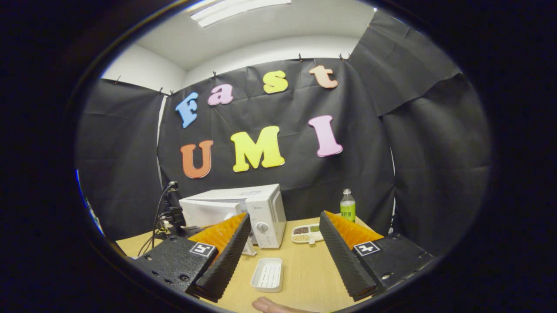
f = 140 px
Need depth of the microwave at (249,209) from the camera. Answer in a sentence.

Relative to the camera, the microwave at (249,209) sits at a depth of 44.3 cm.

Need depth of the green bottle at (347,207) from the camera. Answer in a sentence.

Relative to the camera, the green bottle at (347,207) sits at a depth of 48.1 cm.

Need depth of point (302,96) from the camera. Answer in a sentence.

Relative to the camera, point (302,96) sits at a depth of 88.7 cm.

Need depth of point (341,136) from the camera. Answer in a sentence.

Relative to the camera, point (341,136) sits at a depth of 82.8 cm.

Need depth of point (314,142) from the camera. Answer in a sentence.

Relative to the camera, point (314,142) sits at a depth of 85.8 cm.

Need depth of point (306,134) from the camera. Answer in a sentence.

Relative to the camera, point (306,134) sits at a depth of 87.1 cm.

